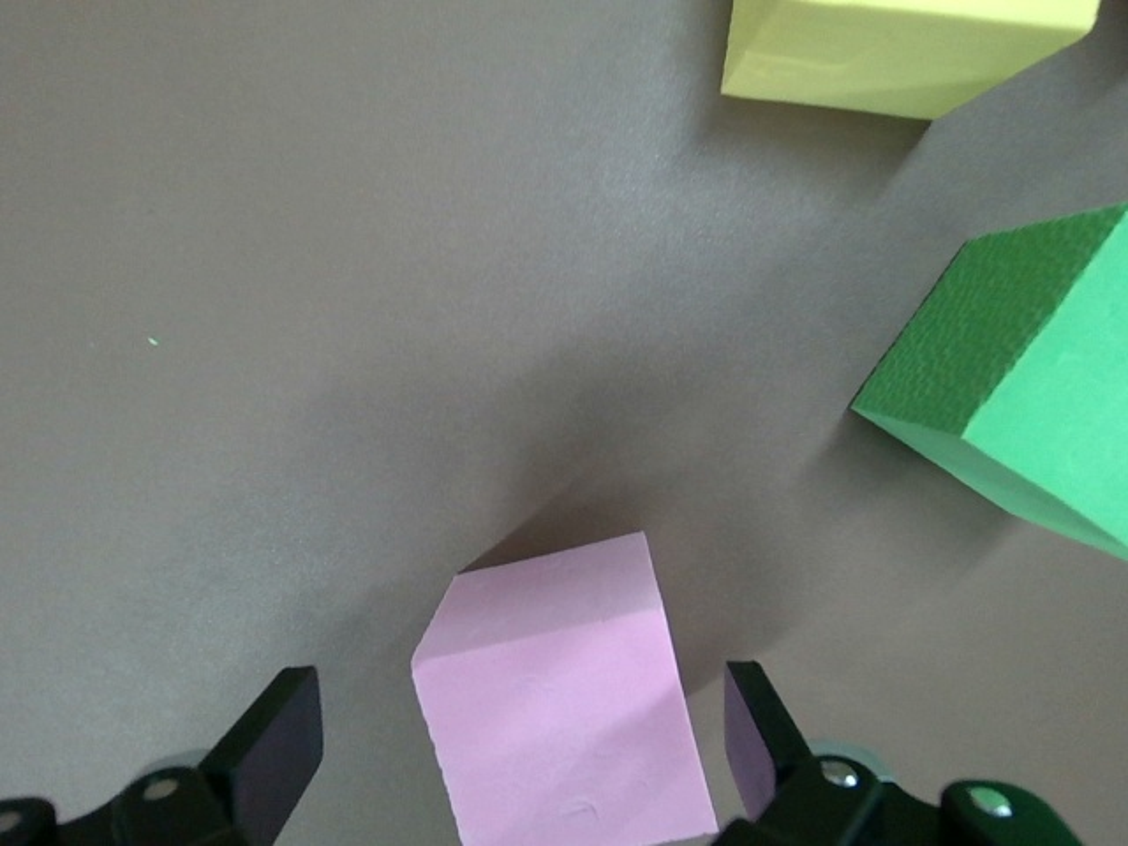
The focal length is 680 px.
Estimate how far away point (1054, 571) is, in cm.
21.2
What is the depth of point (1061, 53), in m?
0.19
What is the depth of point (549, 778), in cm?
15.9
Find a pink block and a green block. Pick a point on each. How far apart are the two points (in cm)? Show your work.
Pink block: at (541, 665), depth ≈ 15.6 cm
Green block: at (1000, 383), depth ≈ 14.5 cm
Offset in the image plane ≈ 11.8 cm
Depth offset = 15.6 - 14.5 = 1.1 cm
Straight-line distance = sqrt(offset in the image plane^2 + depth offset^2) = sqrt(11.8^2 + 1.1^2) = 11.9 cm
